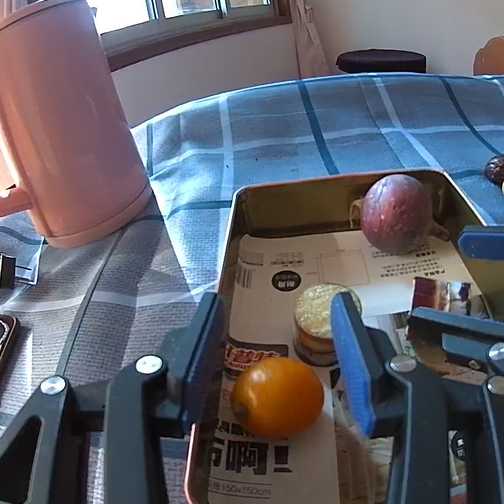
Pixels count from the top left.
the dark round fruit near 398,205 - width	45 mm
